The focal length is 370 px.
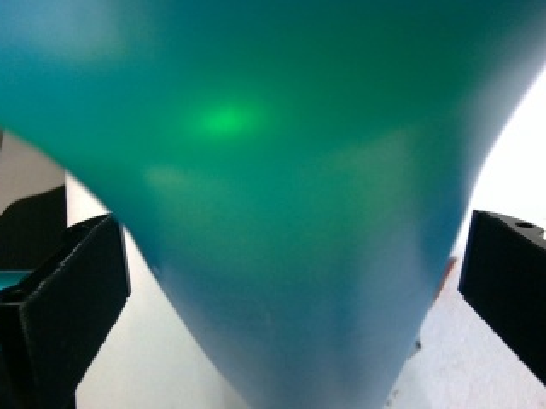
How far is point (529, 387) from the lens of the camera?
0.458 ft

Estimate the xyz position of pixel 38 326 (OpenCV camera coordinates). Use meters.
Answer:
(-0.040, 0.021, 0.060)

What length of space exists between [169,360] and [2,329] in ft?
0.378

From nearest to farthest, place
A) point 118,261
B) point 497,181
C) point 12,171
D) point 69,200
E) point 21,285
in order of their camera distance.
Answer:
point 21,285 < point 118,261 < point 497,181 < point 69,200 < point 12,171

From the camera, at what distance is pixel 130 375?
0.159m

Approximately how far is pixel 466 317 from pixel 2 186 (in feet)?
4.995

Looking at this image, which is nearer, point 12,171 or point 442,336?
point 442,336

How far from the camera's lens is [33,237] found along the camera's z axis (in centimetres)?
33.0

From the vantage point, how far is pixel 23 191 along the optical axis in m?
1.228

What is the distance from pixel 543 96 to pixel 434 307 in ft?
0.501

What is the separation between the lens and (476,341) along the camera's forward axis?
151 millimetres

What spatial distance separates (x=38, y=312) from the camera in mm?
60

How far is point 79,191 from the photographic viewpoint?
0.228m

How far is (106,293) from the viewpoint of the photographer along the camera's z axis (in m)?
0.086

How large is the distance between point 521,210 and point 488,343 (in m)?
0.070

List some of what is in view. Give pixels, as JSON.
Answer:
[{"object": "bottle", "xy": [251, 196]}]

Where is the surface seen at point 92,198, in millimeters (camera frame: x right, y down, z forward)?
(-111, -4, 223)

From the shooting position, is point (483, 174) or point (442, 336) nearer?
point (442, 336)
